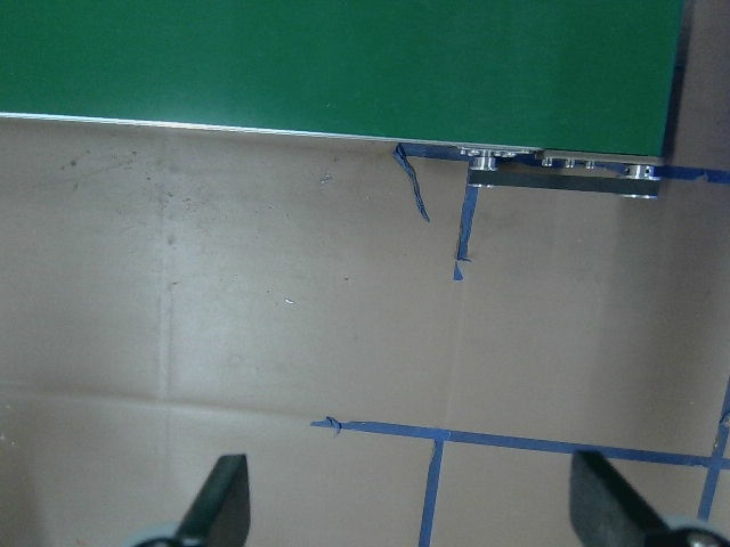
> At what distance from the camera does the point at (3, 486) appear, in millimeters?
496 millimeters
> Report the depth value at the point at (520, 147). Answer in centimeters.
35.1 centimeters
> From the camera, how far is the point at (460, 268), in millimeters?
438 millimeters
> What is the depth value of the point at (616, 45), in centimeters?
33.8 centimeters
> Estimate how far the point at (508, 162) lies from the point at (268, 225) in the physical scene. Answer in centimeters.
19.7 centimeters
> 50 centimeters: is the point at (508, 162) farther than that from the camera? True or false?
false
